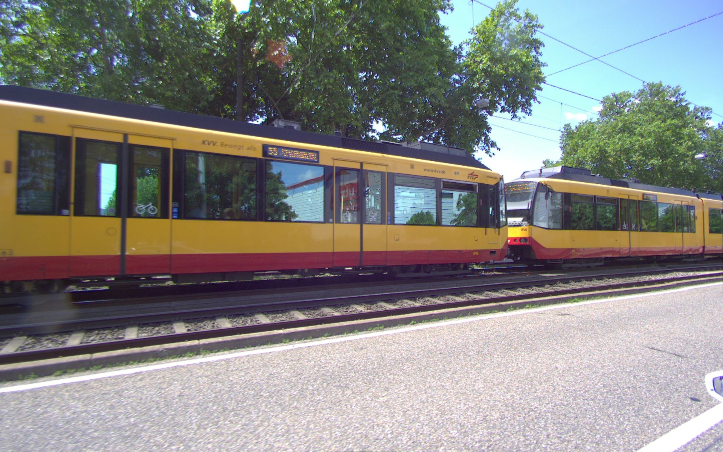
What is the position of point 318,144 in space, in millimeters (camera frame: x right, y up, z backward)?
(-1125, 1963, -8980)

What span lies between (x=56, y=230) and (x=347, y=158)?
19.3 ft

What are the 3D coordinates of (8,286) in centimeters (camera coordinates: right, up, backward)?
(-606, -93, -631)

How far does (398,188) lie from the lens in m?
9.97

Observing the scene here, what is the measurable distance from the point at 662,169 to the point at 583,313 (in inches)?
1761

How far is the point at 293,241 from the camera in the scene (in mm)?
8408

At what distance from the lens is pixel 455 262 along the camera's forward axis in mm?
11261

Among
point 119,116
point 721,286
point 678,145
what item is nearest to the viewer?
point 119,116

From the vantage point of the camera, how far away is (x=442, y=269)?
11.1 metres

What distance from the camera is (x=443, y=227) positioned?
35.1 ft

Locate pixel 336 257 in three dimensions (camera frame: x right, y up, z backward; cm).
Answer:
(-68, -67, -896)

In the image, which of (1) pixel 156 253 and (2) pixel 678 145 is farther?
(2) pixel 678 145

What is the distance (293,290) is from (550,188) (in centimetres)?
1069

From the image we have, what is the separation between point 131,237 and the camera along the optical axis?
22.4 feet

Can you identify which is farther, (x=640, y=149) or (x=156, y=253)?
(x=640, y=149)

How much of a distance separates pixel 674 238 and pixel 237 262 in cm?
2080

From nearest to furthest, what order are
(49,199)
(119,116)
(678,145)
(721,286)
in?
(49,199) → (119,116) → (721,286) → (678,145)

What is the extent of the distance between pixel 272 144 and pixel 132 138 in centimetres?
265

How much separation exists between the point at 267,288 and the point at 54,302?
387 centimetres

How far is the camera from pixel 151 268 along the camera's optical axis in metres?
7.01

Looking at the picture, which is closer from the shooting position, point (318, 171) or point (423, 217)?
point (423, 217)

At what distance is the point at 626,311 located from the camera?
22.5ft

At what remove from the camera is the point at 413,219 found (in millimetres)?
10294
